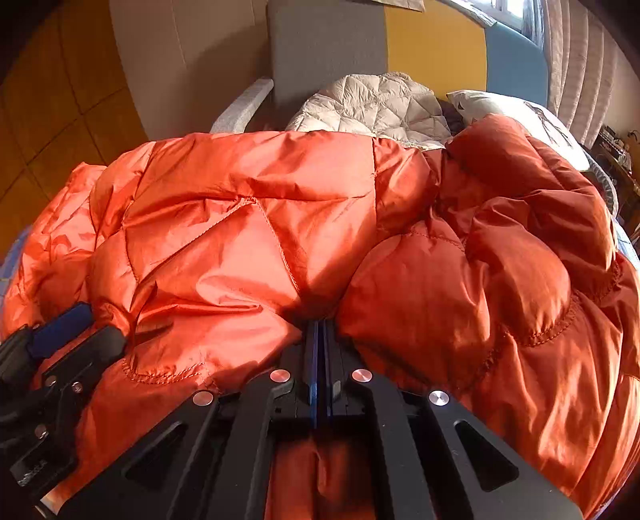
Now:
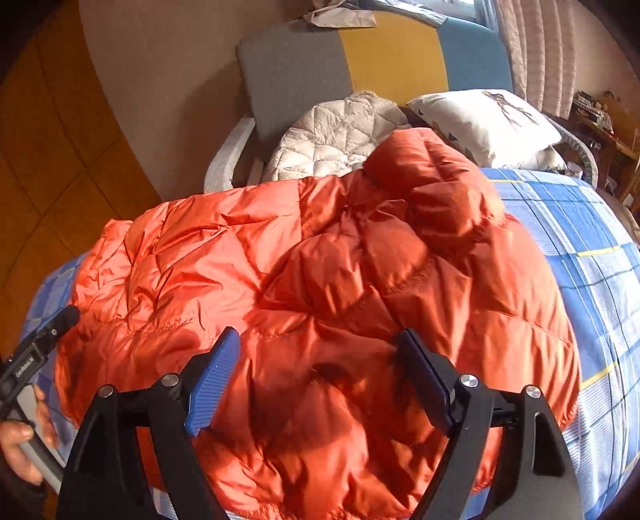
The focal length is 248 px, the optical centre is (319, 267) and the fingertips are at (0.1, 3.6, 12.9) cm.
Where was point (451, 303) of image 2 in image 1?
[609, 368]
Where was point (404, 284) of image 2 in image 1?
[553, 331]
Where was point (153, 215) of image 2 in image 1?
[130, 160]
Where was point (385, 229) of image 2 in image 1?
[517, 238]
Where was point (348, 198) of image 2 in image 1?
[438, 184]
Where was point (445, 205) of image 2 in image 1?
[586, 223]
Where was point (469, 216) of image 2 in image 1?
[610, 245]
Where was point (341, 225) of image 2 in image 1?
[429, 223]
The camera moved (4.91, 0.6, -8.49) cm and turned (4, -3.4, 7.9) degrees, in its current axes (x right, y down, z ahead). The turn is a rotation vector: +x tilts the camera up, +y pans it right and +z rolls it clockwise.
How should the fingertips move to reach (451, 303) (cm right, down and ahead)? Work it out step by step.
Match in image 1: (609, 368)
Lens distortion: too large to triangulate
Depth by eye ≈ 11.6 cm
Right of the camera ≈ 6.9 cm
Down from the camera ≈ 1.9 cm
From the fingertips = (right, down, depth) − fingertips = (6.9, 1.9, 11.6) − (0.1, 3.6, 12.9) = (6.8, -1.7, -1.3) cm
Between the fingers? no
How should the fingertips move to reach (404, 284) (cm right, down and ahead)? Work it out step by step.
Match in image 1: (553, 331)
Lens distortion: too large to triangulate
Depth by eye ≈ 13.7 cm
Right of the camera ≈ 4.9 cm
Down from the camera ≈ 1.0 cm
From the fingertips = (right, down, depth) − fingertips = (4.9, 1.0, 13.7) − (0.1, 3.6, 12.9) = (4.8, -2.6, 0.8) cm
Between the fingers? no
